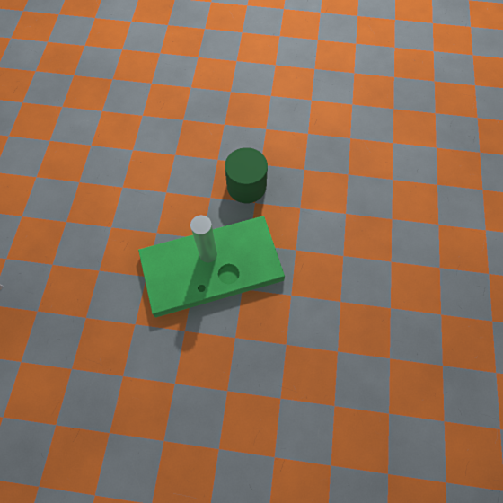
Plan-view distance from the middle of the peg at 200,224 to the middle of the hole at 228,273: 26 millimeters
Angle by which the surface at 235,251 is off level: 0°
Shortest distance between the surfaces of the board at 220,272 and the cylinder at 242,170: 22 millimeters
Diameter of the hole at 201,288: 7 millimeters
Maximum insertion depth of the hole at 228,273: 6 millimeters
